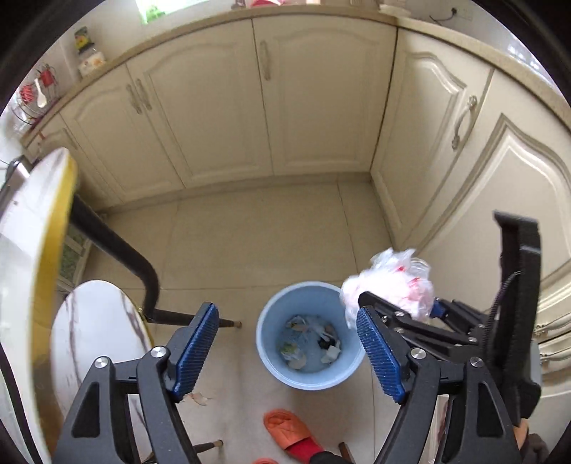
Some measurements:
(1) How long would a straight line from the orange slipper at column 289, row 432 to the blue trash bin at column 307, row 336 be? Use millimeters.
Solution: 300mm
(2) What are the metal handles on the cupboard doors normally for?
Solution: Pulling the doors open
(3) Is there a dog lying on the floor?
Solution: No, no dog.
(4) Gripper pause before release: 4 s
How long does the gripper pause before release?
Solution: 4 s
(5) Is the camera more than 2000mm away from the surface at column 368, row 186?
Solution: No
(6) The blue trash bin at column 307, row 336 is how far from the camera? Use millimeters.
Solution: 639mm
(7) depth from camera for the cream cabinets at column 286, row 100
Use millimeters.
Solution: 644mm
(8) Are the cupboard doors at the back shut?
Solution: Yes, the doors along the back are shut.
